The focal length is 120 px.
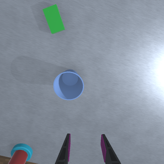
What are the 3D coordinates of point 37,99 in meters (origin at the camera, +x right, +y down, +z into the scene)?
(-0.174, 0.069, 0.466)

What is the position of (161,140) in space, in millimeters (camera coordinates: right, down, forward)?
(353, 259, 555)

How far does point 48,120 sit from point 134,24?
0.471 metres

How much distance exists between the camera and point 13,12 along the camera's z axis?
0.369 meters

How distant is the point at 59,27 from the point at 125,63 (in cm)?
25.2

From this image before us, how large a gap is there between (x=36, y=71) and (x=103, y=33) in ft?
0.865

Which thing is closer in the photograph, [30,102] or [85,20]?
[85,20]

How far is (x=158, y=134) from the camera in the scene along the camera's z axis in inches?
21.39

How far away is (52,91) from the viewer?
45.9cm

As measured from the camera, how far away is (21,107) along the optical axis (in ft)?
1.557

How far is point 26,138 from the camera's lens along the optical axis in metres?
0.524

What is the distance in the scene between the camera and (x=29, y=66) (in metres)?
0.424

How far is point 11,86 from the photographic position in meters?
0.445

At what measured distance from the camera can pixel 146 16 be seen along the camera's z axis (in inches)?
15.39

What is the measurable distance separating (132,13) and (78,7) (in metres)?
0.170

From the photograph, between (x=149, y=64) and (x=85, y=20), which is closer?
(x=85, y=20)
